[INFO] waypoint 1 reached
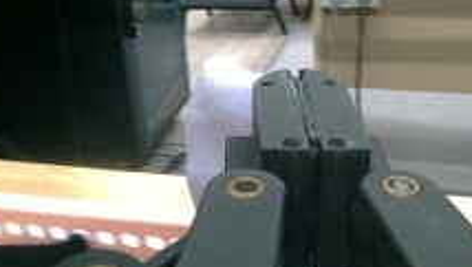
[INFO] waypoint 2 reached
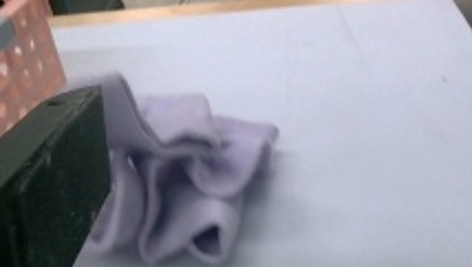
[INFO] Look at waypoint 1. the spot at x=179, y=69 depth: 214 centimetres
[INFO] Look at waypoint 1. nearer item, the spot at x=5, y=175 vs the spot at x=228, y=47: The spot at x=5, y=175
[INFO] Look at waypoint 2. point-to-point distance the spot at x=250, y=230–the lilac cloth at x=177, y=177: 4 centimetres
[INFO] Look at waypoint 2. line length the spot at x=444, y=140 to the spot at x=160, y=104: 14 centimetres
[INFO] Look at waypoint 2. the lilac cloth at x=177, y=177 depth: 20 centimetres
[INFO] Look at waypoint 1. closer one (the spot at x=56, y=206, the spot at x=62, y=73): The spot at x=56, y=206
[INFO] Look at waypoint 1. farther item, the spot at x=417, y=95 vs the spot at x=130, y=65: The spot at x=417, y=95
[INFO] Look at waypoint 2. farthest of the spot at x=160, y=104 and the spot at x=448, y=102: The spot at x=448, y=102
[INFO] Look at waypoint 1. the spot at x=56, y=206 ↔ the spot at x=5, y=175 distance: 29 centimetres
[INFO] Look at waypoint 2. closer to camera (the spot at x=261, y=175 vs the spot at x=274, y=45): The spot at x=261, y=175
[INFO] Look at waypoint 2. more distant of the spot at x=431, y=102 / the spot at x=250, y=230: The spot at x=431, y=102
